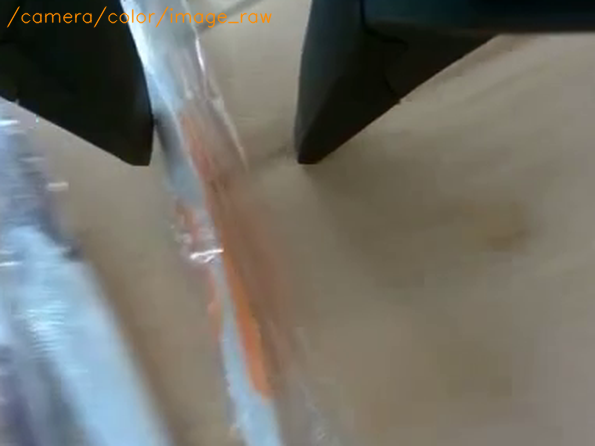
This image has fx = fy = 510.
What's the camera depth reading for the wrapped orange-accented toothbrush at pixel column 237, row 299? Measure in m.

0.100 m from the camera.

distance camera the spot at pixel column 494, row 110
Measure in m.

Somewhere near 0.101 m.

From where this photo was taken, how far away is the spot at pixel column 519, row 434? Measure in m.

Roughly 0.083 m from the viewpoint.

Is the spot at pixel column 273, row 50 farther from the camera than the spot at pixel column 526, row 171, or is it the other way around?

It's the spot at pixel column 273, row 50.

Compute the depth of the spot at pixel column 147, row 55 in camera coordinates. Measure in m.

Looks like 0.126 m.

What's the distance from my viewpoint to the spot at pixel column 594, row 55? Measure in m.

Maybe 0.099 m.

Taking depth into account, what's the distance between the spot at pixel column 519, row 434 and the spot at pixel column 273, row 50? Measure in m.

0.090 m

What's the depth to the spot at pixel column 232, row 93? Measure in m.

Somewhere near 0.116 m.

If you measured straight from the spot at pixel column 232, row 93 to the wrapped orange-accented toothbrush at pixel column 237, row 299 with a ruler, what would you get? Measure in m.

Estimated: 0.047 m.

